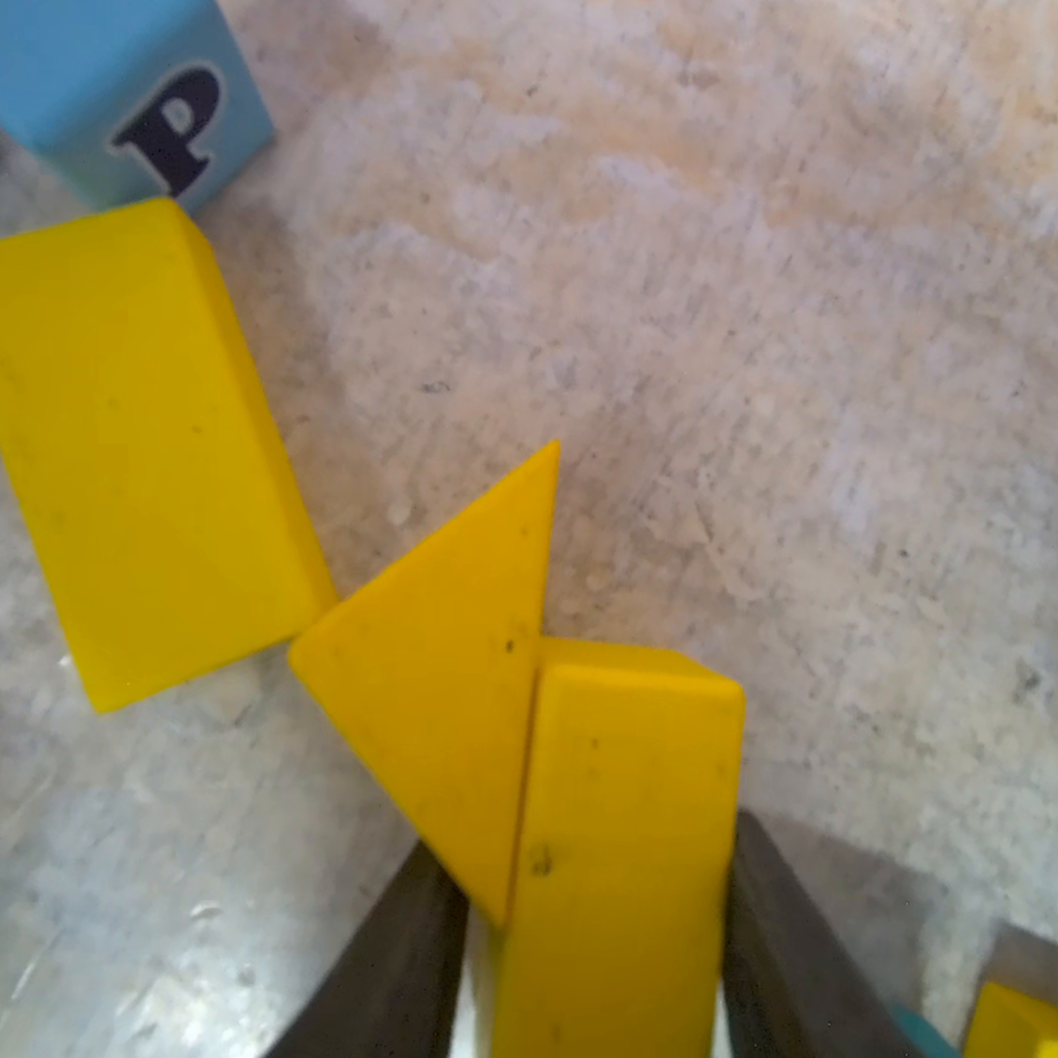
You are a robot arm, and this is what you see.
If this photo were printed on thin paper and viewed from the back against a light, which side would the chunky yellow block at pixel column 94, row 315 be on, left or right?
right
In image coordinates where x increases rightward, what sign, negative or positive, does the horizontal displacement from the yellow brick at pixel column 655, row 845 to the chunky yellow block at pixel column 94, row 315 have?
negative
Excluding the object nearer the right edge of the view, which one remains, the light-blue block at pixel column 87, row 42 or the yellow brick at pixel column 655, row 845?
the light-blue block
Zoomed in at the top of this image and scrolling down, which of the light-blue block at pixel column 87, row 42 or the yellow brick at pixel column 655, row 845 comes into view first?
the light-blue block
